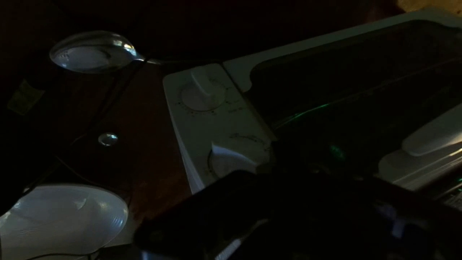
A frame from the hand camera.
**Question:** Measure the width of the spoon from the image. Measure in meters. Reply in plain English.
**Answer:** The span of the spoon from edge to edge is 0.037 m.

